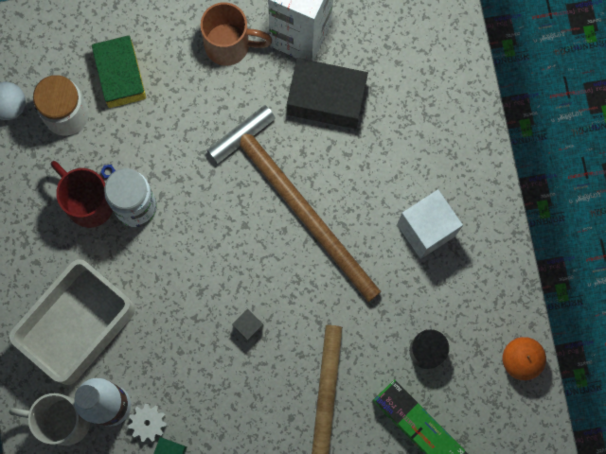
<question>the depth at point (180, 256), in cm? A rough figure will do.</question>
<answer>198 centimetres</answer>
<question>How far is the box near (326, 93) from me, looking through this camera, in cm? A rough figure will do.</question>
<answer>196 centimetres</answer>
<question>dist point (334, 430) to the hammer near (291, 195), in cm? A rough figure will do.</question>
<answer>35 centimetres</answer>
